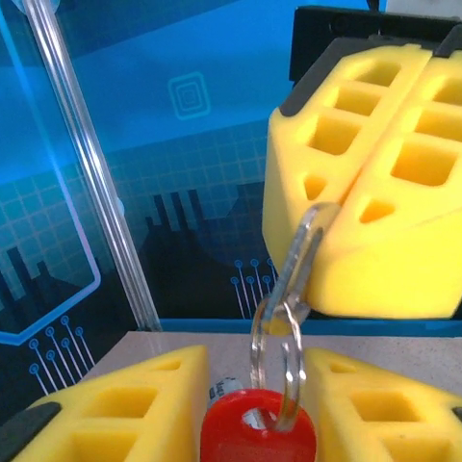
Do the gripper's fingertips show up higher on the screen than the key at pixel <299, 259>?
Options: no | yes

no

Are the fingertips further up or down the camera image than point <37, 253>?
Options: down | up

down

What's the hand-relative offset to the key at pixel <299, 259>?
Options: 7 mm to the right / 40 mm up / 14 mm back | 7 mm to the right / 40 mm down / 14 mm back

7 mm to the right / 40 mm up / 14 mm back

